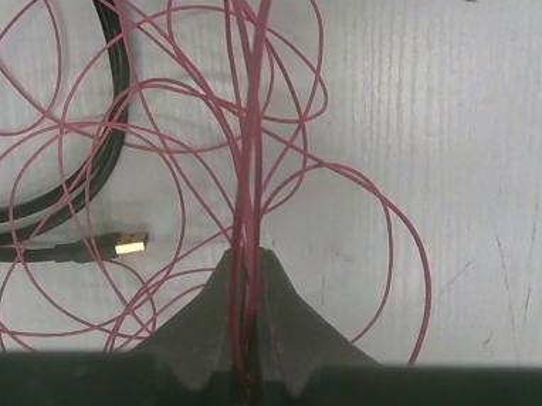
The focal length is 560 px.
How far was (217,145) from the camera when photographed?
0.223 metres

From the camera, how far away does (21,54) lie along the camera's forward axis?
217 millimetres

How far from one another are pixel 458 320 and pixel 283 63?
130 mm

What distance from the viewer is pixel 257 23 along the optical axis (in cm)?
21.1

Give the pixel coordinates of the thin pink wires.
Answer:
[253,136]

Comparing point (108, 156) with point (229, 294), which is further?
point (108, 156)

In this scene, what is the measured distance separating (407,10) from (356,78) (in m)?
0.031

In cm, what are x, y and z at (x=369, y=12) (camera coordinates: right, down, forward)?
(3.7, -7.2, 20.9)

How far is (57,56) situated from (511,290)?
0.209 m

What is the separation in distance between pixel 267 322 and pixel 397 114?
0.146 metres

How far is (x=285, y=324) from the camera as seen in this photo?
91 mm

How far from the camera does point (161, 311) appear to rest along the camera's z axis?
243mm

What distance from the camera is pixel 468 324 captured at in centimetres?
23.7

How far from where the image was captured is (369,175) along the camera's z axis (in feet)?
0.734

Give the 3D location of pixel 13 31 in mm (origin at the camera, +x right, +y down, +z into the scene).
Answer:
(-103, -68, 215)

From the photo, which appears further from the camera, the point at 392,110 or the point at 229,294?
the point at 392,110

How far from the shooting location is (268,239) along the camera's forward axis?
233mm

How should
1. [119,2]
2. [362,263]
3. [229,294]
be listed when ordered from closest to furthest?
1. [229,294]
2. [119,2]
3. [362,263]
